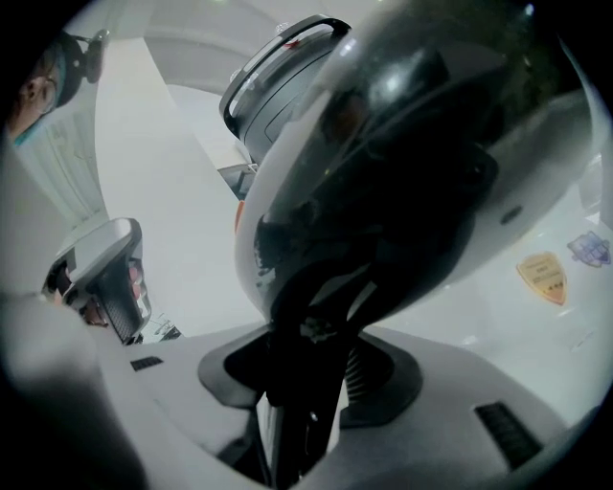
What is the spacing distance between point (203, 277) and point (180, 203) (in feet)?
0.471

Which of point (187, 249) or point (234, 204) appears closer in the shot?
point (187, 249)

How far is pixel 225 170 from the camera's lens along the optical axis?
2.265 feet

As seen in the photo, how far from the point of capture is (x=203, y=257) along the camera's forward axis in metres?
0.217

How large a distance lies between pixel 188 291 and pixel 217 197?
7.57 inches

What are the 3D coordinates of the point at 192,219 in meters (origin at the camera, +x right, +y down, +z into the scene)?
(-0.211, -0.049, 0.219)

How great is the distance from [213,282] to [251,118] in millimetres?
449

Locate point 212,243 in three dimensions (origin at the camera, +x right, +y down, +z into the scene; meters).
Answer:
(-0.175, -0.006, 0.235)

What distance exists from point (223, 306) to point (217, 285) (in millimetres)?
37

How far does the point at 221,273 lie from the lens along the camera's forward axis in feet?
0.759

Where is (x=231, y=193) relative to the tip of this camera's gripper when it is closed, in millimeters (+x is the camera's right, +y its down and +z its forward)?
(-166, -171, 185)

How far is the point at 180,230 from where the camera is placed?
200 mm

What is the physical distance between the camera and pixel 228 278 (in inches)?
9.33

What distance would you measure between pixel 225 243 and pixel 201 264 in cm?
6.0

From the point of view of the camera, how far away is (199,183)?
0.802 ft

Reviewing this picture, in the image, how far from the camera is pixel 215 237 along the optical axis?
241mm

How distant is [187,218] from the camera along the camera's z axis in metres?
0.213

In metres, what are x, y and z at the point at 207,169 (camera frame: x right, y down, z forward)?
(-0.226, -0.172, 0.264)

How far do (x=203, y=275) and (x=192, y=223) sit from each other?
0.096m

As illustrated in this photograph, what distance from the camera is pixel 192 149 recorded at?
24.6 centimetres

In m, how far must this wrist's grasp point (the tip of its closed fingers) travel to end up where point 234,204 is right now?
0.281
